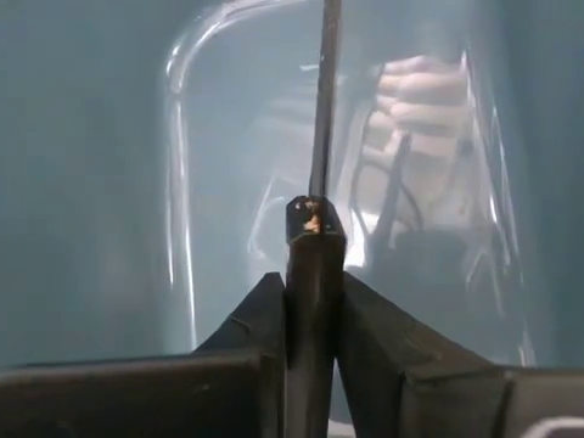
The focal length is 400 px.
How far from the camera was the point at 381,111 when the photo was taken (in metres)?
0.165

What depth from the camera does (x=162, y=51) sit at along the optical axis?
19.2 cm

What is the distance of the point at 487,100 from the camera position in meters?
0.154

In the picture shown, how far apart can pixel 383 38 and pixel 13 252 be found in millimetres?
161

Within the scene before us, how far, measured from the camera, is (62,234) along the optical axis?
0.467 feet

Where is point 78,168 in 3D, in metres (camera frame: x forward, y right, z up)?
(0.156, -0.086, 0.020)

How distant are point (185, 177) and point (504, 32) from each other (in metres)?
0.146

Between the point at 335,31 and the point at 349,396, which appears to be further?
the point at 335,31

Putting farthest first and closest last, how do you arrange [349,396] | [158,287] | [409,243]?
[158,287] → [409,243] → [349,396]

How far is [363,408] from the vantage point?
0.078m

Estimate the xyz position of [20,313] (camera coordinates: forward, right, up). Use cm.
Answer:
(12.2, -8.7, -3.0)

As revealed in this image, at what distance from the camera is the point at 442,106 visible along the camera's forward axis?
158 mm

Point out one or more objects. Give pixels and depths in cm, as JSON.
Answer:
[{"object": "black-handled steel knife", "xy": [313, 274], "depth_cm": 8.4}]

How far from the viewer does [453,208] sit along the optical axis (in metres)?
0.153

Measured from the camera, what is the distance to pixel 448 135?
157mm

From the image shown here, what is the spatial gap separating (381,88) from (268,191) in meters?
0.065

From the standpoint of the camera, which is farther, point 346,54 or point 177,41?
point 177,41

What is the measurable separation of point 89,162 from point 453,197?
0.482 feet
